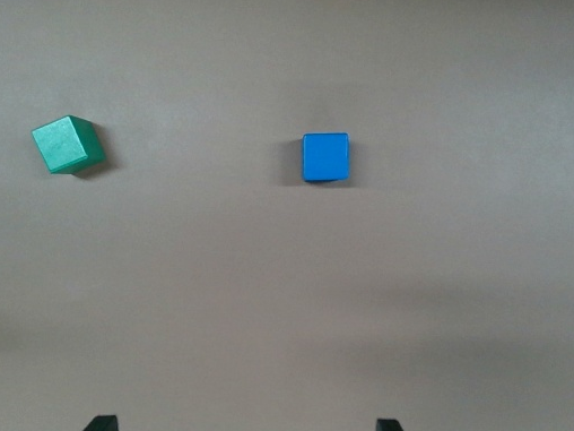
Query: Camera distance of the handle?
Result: I don't see a handle.
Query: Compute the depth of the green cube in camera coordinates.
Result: The depth is 18.8 inches.
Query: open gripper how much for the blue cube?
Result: Probably around 2.1 inches.
